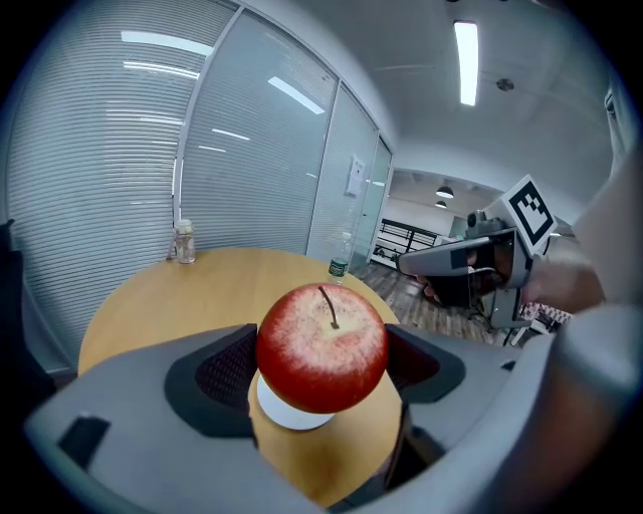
- farthest of the spot at column 341, row 196 and the spot at column 366, row 341: the spot at column 341, row 196
- the spot at column 341, row 196 / the spot at column 364, row 150 distance: 0.81 metres
- farther from lens, the spot at column 317, row 195 or the spot at column 364, row 150: the spot at column 364, row 150
- far object the spot at column 399, row 132 vs the spot at column 236, row 265: the spot at column 399, row 132
- estimated depth of the spot at column 393, row 350: 0.07 metres
- Distance (the spot at column 399, row 132, the spot at column 393, row 350): 3.98 metres
- the spot at column 317, row 195 → the spot at column 366, row 341 length: 1.44 metres
